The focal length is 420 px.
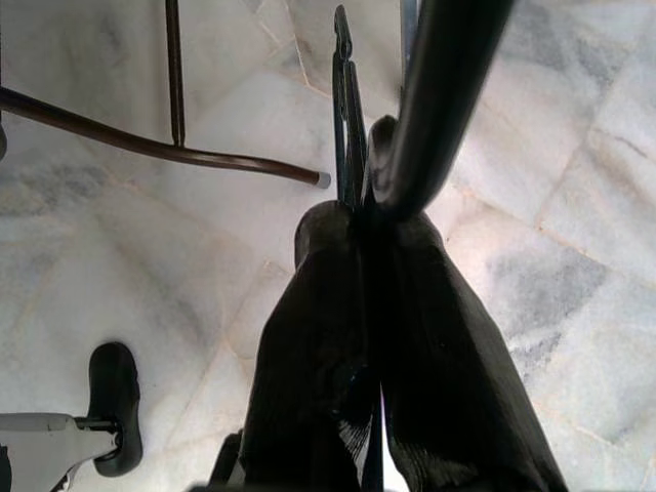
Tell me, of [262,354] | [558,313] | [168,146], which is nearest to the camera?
[262,354]

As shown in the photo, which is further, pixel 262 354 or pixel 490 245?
pixel 490 245

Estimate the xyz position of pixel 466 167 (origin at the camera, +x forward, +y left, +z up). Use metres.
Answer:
(0.681, -0.227, 0.121)

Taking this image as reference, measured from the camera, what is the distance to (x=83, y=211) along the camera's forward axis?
2.200 ft

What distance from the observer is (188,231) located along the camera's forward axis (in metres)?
0.664

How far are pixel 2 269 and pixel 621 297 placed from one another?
98.7 cm

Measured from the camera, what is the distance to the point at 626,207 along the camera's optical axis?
0.675 meters

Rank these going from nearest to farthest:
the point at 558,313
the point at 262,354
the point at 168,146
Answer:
the point at 262,354, the point at 168,146, the point at 558,313

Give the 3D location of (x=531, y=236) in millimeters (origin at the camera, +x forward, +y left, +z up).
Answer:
(667, -327, 8)

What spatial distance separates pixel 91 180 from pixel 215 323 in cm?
31.3

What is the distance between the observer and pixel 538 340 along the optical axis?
0.647 metres

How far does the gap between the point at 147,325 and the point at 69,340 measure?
0.123 meters

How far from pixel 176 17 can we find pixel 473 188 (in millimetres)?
578

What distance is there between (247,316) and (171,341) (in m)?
0.123

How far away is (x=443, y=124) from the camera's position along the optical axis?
6.5cm

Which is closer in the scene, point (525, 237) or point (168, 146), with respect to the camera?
point (168, 146)

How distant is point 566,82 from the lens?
70.3cm

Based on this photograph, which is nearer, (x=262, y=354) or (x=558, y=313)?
(x=262, y=354)

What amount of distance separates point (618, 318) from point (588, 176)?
23.1 centimetres

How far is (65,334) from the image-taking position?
64.1cm

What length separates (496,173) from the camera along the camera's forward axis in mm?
680

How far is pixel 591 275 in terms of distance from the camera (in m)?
0.660

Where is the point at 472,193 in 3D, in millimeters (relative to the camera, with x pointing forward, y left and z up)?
(675, -233, 78)
